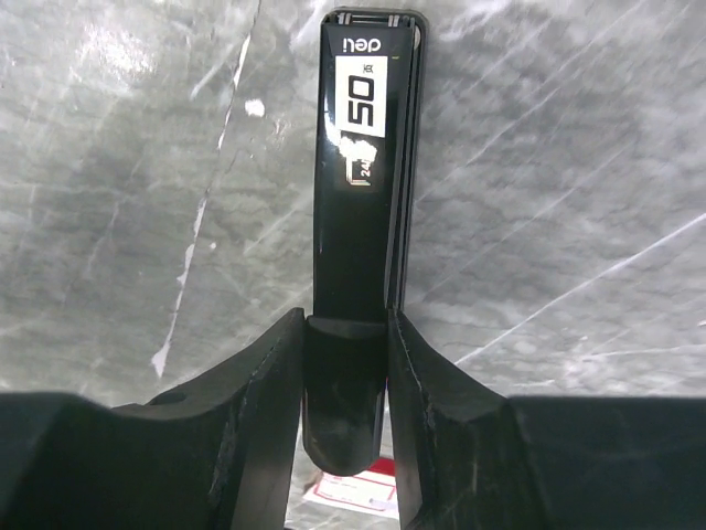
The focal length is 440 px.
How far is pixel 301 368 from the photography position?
11.4 cm

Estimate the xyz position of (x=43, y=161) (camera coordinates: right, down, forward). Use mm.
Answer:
(-124, -39, 168)

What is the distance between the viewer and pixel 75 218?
7.07 inches

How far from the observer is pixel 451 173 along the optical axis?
0.16 m

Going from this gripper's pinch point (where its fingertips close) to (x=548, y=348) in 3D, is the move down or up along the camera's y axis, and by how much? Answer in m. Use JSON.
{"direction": "down", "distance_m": 0.020}

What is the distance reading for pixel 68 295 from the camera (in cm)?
20.2

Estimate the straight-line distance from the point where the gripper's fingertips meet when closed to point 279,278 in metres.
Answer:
0.05

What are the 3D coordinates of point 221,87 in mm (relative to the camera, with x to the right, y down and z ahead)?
(-48, -60, 149)

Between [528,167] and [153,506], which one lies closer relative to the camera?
[153,506]

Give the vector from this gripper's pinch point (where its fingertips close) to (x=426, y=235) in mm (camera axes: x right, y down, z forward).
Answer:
(31, -29, 23)

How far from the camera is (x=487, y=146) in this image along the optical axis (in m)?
0.15

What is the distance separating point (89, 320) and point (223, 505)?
18.3cm

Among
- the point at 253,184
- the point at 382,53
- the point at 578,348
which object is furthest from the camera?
the point at 578,348

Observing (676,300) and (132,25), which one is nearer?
(132,25)

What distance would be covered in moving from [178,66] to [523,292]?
6.15 inches

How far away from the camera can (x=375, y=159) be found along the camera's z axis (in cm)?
11.8

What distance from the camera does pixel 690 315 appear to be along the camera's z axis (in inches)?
7.14

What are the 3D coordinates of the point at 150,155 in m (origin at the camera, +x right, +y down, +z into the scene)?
(-0.080, -0.041, 0.163)

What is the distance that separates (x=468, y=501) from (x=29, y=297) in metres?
0.24

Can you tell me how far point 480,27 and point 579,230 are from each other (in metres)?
0.08

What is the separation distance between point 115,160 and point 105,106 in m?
0.02

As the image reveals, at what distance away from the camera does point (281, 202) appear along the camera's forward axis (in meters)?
0.17

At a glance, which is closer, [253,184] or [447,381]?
[447,381]

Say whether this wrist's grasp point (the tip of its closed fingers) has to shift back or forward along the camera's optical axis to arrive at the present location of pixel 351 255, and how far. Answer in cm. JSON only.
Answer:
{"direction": "back", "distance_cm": 2.0}

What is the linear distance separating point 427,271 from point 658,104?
0.10m

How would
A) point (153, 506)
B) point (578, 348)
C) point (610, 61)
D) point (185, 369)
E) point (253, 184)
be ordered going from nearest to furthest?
point (153, 506) < point (610, 61) < point (253, 184) < point (578, 348) < point (185, 369)

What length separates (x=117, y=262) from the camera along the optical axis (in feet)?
0.62
